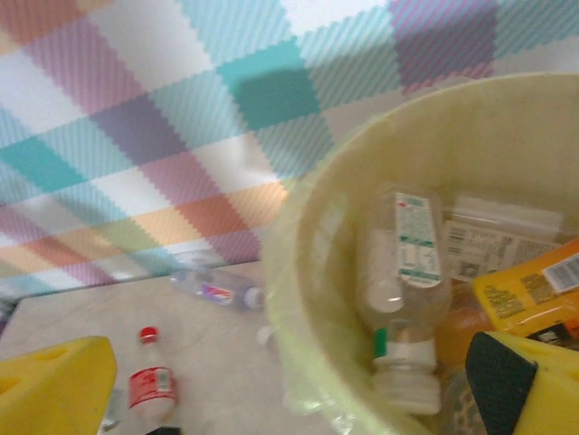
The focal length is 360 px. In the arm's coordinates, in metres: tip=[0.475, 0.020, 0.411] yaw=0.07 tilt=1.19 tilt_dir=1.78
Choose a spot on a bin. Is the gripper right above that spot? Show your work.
Bin: at (503, 135)
Spot straight below the gripper: (362, 426)
Error right in the image ≈ 0.140 m
Error up in the image ≈ 0.210 m
Image right, in the arm's axes = (cos(yaw), sin(yaw)) = (cos(0.07), sin(0.07)) = (0.998, 0.070)
Image up, in the arm's axes = (-sin(yaw), cos(yaw)) = (-0.070, 0.998)
Move = error right · image right + error up · image up = 0.140 · (0.998, 0.070) + 0.210 · (-0.070, 0.998) = (0.125, 0.219) m
Goal = tip + move = (0.475, 0.020) + (0.125, 0.219) = (0.600, 0.239) m
Length of the move = √(0.125² + 0.219²) = 0.252 m
Lined up (within 0.02 m)? 0.252 ≥ 0.02, so no
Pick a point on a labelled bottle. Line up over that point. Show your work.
Labelled bottle: at (403, 294)
Spot straight below the gripper: (362, 426)
Error right in the image ≈ 0.031 m
Error up in the image ≈ 0.086 m
Image right, in the arm's axes = (cos(yaw), sin(yaw)) = (cos(0.07), sin(0.07)) = (0.998, 0.070)
Image up, in the arm's axes = (-sin(yaw), cos(yaw)) = (-0.070, 0.998)
Move = error right · image right + error up · image up = 0.031 · (0.998, 0.070) + 0.086 · (-0.070, 0.998) = (0.025, 0.088) m
Goal = tip + move = (0.475, 0.020) + (0.025, 0.088) = (0.500, 0.108) m
Length of the move = √(0.025² + 0.088²) = 0.091 m
Lined up already (within 0.02 m)? 0.091 ≥ 0.02, so no
